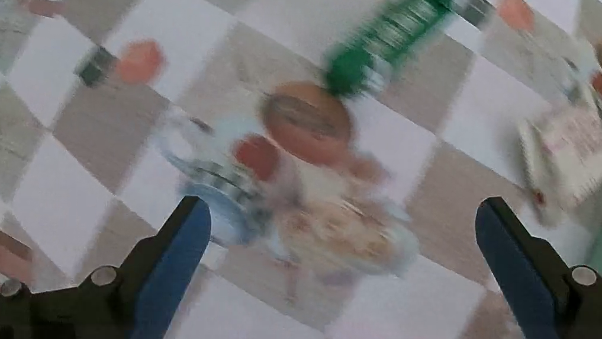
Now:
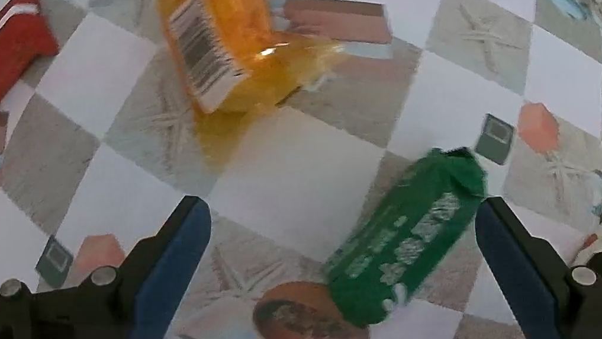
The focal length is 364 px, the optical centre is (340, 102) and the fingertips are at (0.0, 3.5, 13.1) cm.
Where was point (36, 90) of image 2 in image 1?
out of view
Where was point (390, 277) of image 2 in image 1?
[370, 47]
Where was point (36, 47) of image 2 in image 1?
out of view
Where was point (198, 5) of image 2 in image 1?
out of view
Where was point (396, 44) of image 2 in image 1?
out of view
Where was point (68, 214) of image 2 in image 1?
[117, 29]
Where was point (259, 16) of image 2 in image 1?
out of view
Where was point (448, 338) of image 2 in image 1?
[421, 158]
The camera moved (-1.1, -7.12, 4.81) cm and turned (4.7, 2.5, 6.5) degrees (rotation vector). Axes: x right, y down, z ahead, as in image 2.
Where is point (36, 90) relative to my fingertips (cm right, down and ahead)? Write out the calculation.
Same point in image 1: out of view, so can't triangulate
Depth by eye ≈ 16.1 cm
Right of the camera ≈ -18.2 cm
Down from the camera ≈ -0.7 cm
Offset = (right, down, depth) − fingertips = (-18.2, -0.7, 16.1) − (0.0, 3.5, 13.1) = (-18.2, -4.2, 3.0) cm
Would the fingertips close on that exact spot? no
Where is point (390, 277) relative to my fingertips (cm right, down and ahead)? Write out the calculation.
Same point in image 1: (370, 47)
Lens distortion: too large to triangulate
Depth by eye ≈ 11.5 cm
Right of the camera ≈ 1.7 cm
Down from the camera ≈ 6.0 cm
Offset = (right, down, depth) − fingertips = (1.7, 6.0, 11.5) − (0.0, 3.5, 13.1) = (1.7, 2.5, -1.6) cm
Would the fingertips close on that exact spot? no
